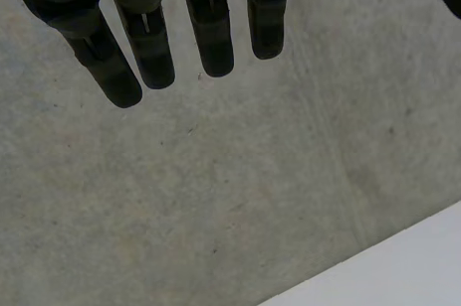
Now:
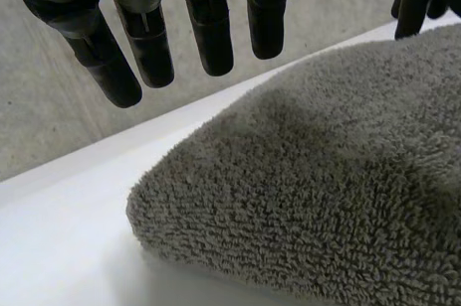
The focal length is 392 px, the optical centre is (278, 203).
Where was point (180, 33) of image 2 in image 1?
[441, 142]
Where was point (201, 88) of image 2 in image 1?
[456, 193]
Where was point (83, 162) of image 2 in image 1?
[384, 284]
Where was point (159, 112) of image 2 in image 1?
[418, 219]
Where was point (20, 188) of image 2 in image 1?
out of view
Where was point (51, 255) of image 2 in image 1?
out of view
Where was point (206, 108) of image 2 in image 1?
out of view
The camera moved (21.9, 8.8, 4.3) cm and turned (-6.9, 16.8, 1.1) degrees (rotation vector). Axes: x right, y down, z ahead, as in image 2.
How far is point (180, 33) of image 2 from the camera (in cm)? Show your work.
Same point in image 1: (441, 142)
Lens distortion: small
Without the rotation = (441, 142) rotated by (6.9, -16.8, -1.1) degrees = (318, 97)
Disparity in x = 318 - 180 = 138 px
Pixels from centre = 318 - 278 = 40 px
Depth = (focal length * move right - pixels from centre * move ahead) / disparity = (392 * 21.9 - 40 * 4.3) / 138 = (8584.8 - 172) / 138 = 8412.8 / 138 = 61.0 cm
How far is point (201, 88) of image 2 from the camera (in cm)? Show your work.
Same point in image 1: (456, 193)
Lens distortion: small
Without the rotation = (456, 193) rotated by (6.9, -16.8, -1.1) degrees = (331, 146)
Disparity in x = 331 - 201 = 130 px
Pixels from centre = 331 - 278 = 53 px
Depth = (focal length * move right - pixels from centre * move ahead) / disparity = (392 * 21.9 - 53 * 4.3) / 130 = (8584.8 - 227.9) / 130 = 8356.9 / 130 = 64.3 cm
